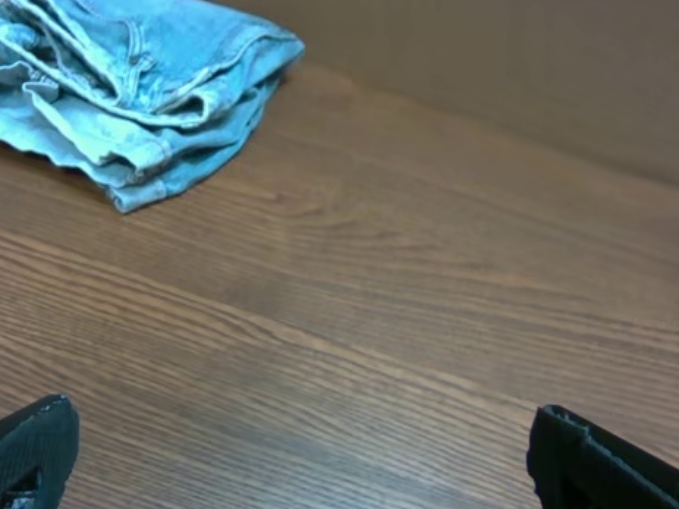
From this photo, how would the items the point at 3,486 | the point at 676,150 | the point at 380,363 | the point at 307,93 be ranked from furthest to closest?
the point at 676,150, the point at 307,93, the point at 380,363, the point at 3,486

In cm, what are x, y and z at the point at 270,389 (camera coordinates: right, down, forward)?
(-4.0, 7.7, 27.0)

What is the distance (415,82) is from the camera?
0.565 m

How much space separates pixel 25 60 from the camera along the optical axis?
0.324 m

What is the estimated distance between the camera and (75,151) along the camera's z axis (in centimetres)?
32.2

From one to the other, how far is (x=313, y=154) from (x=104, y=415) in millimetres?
288

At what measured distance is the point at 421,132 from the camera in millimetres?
528

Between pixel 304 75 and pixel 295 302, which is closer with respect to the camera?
pixel 295 302

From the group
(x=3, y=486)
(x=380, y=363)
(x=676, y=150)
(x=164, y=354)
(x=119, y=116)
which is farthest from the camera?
(x=676, y=150)

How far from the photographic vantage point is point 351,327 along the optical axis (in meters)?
0.316

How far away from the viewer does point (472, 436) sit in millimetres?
285

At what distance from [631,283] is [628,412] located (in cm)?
14.5

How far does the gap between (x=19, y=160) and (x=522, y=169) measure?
1.562 feet

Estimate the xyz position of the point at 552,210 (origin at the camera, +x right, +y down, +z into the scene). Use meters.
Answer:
(0.210, -0.044, 0.485)

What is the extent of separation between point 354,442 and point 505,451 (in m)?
0.093

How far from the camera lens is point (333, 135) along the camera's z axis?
0.476 meters

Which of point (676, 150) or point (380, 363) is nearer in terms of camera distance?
point (380, 363)

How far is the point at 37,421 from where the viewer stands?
0.259ft

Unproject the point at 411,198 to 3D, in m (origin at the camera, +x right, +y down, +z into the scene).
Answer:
(0.064, -0.050, 0.436)

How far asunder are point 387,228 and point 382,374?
0.139 m

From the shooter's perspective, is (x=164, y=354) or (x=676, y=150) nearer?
(x=164, y=354)

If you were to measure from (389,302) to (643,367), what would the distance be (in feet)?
0.647

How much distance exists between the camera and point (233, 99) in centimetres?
39.5
